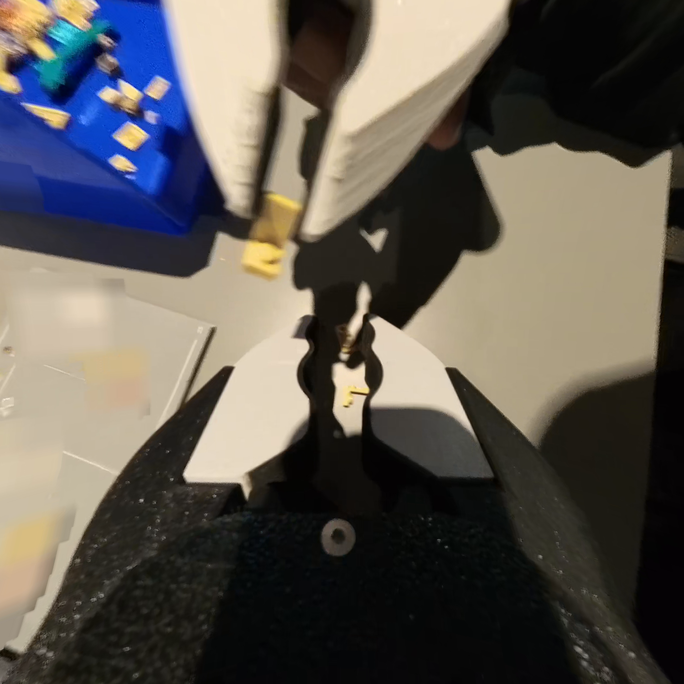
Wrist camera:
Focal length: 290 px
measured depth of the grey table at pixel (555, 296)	6.6 inches
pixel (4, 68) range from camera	8.3 inches
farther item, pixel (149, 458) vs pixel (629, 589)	Pixel (629, 589)
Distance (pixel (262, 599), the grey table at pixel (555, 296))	7.8 inches
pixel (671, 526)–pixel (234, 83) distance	10.0 inches
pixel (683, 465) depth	6.0 inches
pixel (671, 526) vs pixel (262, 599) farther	Pixel (671, 526)
